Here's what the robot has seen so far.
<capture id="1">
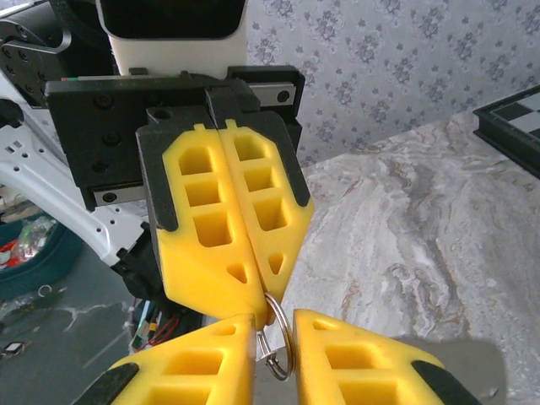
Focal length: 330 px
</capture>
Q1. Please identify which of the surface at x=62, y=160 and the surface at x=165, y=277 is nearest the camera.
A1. The surface at x=165, y=277

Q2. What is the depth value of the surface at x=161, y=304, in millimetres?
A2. About 473 mm

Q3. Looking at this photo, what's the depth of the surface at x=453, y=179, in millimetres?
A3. About 504 mm

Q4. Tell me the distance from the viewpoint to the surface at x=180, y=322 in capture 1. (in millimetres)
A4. About 482 mm

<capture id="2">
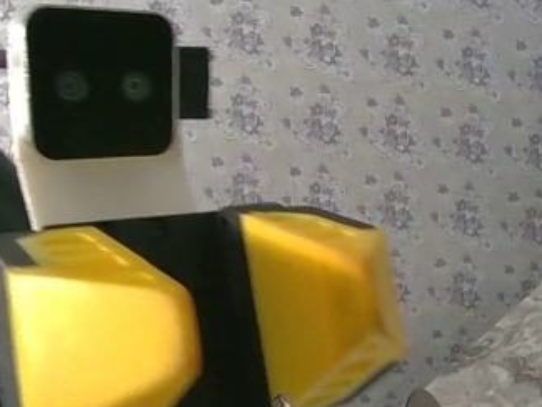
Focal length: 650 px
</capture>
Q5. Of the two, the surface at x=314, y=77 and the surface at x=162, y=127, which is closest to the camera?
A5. The surface at x=162, y=127

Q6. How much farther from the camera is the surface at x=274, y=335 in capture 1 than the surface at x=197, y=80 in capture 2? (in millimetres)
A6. 213 mm

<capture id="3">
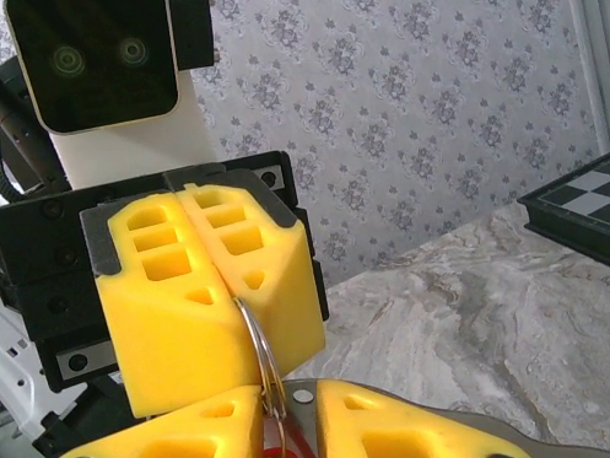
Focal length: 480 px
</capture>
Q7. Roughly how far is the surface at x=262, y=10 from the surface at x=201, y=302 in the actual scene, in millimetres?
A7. About 622 mm

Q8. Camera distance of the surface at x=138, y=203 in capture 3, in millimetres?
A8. About 131 mm

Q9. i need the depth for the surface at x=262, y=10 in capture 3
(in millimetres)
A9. About 637 mm

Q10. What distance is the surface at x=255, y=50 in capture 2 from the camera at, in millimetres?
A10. About 726 mm

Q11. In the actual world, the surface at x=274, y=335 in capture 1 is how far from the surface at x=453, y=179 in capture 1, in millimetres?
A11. About 355 mm

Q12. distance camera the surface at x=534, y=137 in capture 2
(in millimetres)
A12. About 755 mm

